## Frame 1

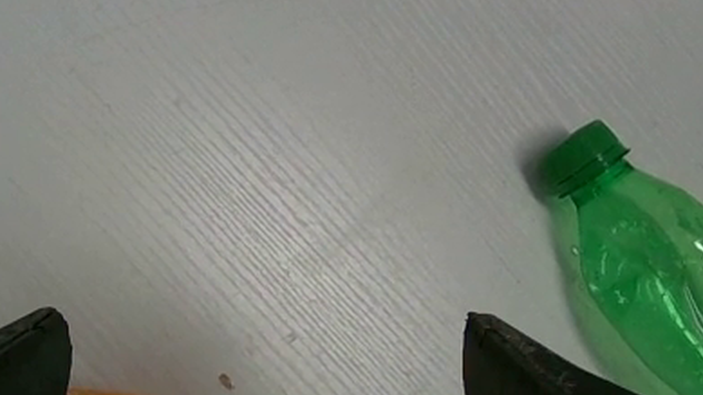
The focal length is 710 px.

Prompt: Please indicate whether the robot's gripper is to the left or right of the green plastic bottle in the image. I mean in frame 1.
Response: left

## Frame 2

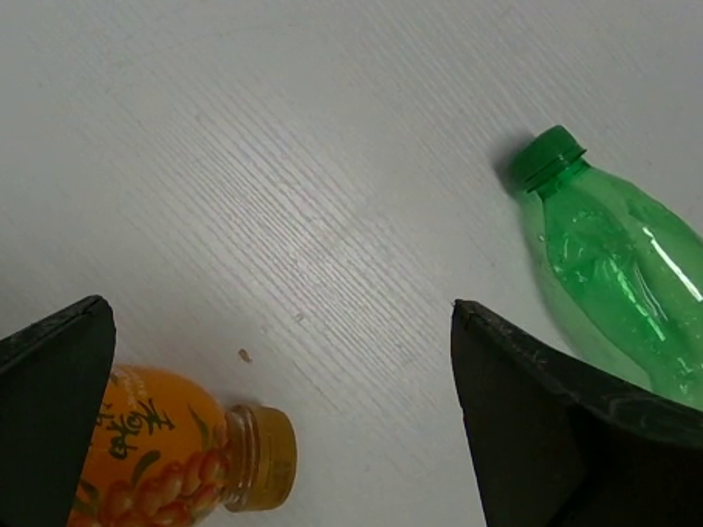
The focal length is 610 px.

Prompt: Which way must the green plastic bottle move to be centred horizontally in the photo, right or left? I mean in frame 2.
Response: left

